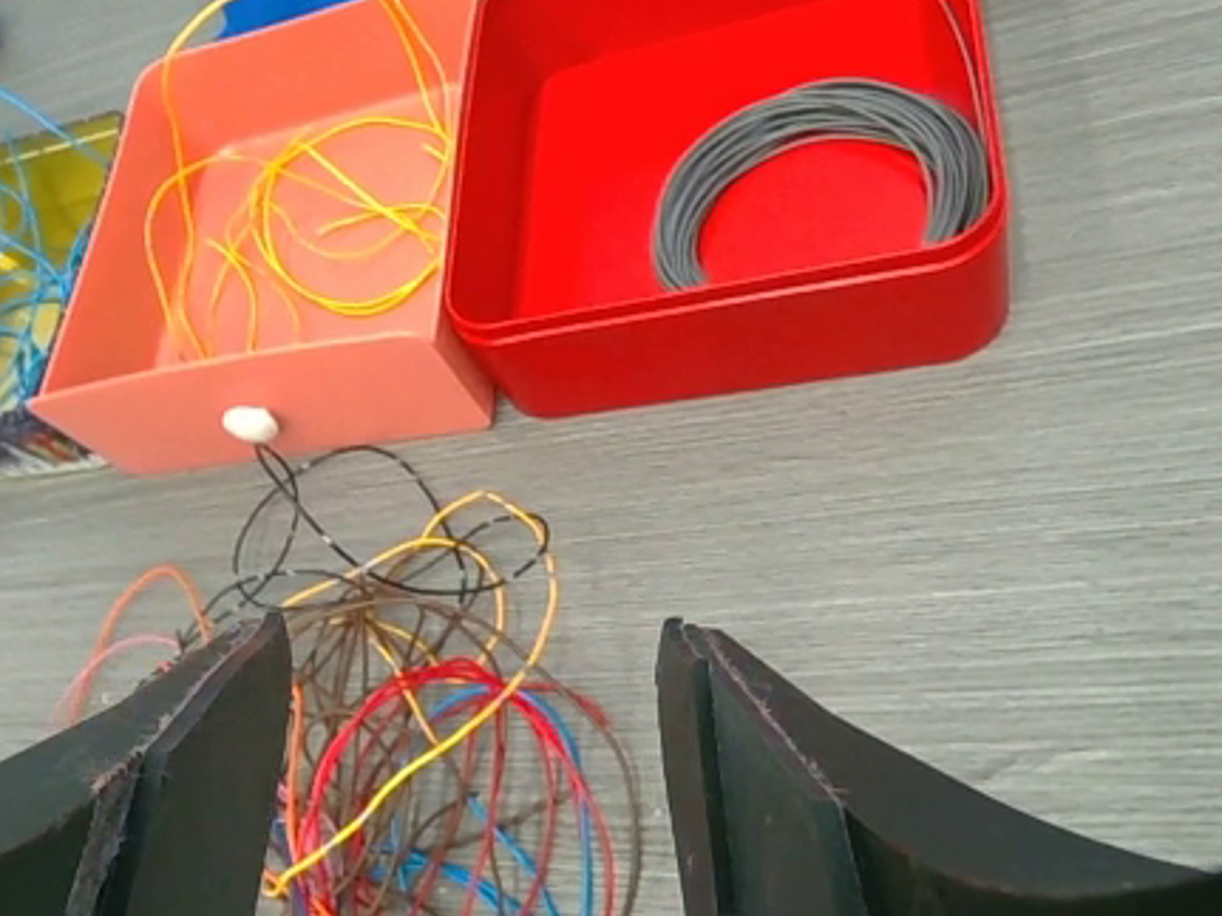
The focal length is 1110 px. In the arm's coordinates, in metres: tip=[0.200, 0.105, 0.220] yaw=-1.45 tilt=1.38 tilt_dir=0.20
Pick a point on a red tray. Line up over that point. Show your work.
Red tray: at (619, 43)
Where the gripper would land: (785, 903)
Gap right in the picture: about -0.025 m
Gap up in the picture: about 0.359 m
Picture right, in the arm's axes = (cos(yaw), sin(yaw)) = (cos(-1.45), sin(-1.45)) = (0.121, -0.993)
Picture up, in the arm's axes = (-sin(yaw), cos(yaw)) = (0.993, 0.121)
Move = gap right * picture right + gap up * picture up = -0.025 * (0.121, -0.993) + 0.359 * (0.993, 0.121) = (0.353, 0.068) m
Goal = tip + move = (0.200, 0.105) + (0.353, 0.068) = (0.553, 0.173) m
Distance to move = sqrt(0.353^2 + 0.068^2) = 0.359 m
Lined up already (within 0.02 m)? 0.359 >= 0.02, so no
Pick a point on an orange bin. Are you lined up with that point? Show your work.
Orange bin: at (146, 398)
Where the gripper would land: (785, 903)
Gap right in the picture: about -0.214 m
Gap up in the picture: about 0.194 m
Picture right, in the arm's axes = (cos(yaw), sin(yaw)) = (cos(-1.45), sin(-1.45)) = (0.121, -0.993)
Picture up, in the arm's axes = (-sin(yaw), cos(yaw)) = (0.993, 0.121)
Move = gap right * picture right + gap up * picture up = -0.214 * (0.121, -0.993) + 0.194 * (0.993, 0.121) = (0.167, 0.236) m
Goal = tip + move = (0.200, 0.105) + (0.167, 0.236) = (0.367, 0.341) m
Distance to move = sqrt(0.167^2 + 0.236^2) = 0.289 m
Lined up (within 0.02 m)? 0.289 >= 0.02, so no
